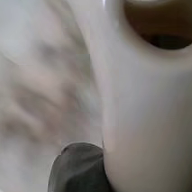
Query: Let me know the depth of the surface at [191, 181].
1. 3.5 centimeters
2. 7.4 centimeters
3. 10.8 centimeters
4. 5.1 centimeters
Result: 2. 7.4 centimeters
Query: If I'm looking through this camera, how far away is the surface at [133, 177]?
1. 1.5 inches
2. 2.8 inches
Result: 2. 2.8 inches
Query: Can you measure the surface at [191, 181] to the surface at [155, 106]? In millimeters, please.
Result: 22 millimeters
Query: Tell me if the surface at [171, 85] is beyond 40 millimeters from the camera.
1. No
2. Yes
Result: 2. Yes
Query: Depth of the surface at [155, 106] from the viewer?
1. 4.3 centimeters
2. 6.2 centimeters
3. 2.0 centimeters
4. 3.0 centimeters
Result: 2. 6.2 centimeters
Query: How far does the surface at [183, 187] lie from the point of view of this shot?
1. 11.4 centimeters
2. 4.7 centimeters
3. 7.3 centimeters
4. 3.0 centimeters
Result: 3. 7.3 centimeters
